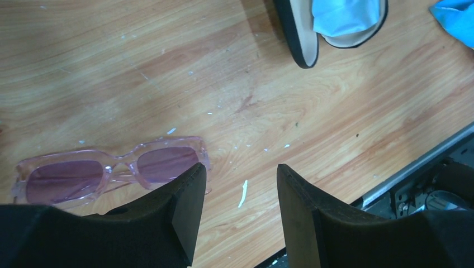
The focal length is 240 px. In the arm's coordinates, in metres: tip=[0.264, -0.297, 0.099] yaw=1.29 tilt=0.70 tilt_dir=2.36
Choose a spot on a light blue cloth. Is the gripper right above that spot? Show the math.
Light blue cloth: pixel (344, 17)
Where the gripper would land: (206, 132)
Gap right in the image ≈ 0.125 m
Gap up in the image ≈ 0.107 m
Image right, in the arm's axes = (cos(yaw), sin(yaw)) = (cos(1.29), sin(1.29)) = (0.277, 0.961)
Image up, in the arm's axes = (-sin(yaw), cos(yaw)) = (-0.961, 0.277)
Move = gap right × image right + gap up × image up = 0.125 × (0.277, 0.961) + 0.107 × (-0.961, 0.277) = (-0.068, 0.150) m
Target = tip + move = (0.264, -0.297) + (-0.068, 0.150) = (0.196, -0.147) m
Distance to move = √((-0.068)² + 0.150²) = 0.165 m
Lined up (within 0.02 m)? 0.165 ≥ 0.02, so no
